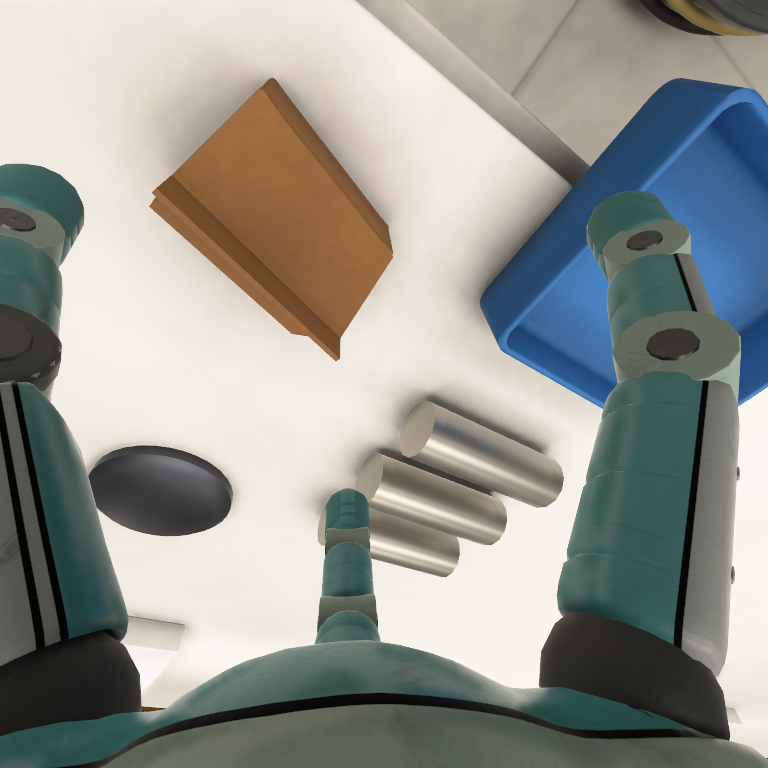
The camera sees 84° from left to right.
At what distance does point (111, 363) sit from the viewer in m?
0.26

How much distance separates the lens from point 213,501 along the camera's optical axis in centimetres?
32.7

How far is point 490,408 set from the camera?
30.3 centimetres

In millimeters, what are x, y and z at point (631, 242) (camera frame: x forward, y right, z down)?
(93, 54, -31)

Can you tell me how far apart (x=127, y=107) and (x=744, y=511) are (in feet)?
1.86

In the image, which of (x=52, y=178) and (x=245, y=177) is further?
(x=245, y=177)

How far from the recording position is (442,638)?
57.5 centimetres

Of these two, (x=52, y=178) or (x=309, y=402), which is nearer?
(x=52, y=178)

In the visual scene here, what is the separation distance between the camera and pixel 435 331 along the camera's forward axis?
0.26 m

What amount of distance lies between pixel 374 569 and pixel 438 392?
0.24 metres

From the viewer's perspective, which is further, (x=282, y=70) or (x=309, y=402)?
(x=309, y=402)

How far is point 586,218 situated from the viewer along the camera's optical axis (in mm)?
188

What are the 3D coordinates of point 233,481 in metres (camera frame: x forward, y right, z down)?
(0.336, -0.118, 0.077)

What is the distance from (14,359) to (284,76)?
16.6 cm

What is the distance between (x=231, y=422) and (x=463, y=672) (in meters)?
0.28

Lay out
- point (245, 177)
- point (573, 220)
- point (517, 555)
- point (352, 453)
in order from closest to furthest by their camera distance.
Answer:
point (245, 177)
point (573, 220)
point (352, 453)
point (517, 555)

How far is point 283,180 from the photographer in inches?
6.05

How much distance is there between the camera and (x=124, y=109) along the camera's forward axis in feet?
0.58

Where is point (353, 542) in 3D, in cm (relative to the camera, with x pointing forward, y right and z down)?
(16.0, -1.1, 5.9)

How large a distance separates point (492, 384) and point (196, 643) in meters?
0.51

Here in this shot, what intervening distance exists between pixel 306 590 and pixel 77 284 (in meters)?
0.37

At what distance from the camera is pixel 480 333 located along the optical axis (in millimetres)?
261

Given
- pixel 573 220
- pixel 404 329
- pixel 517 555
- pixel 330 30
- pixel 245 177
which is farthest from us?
pixel 517 555
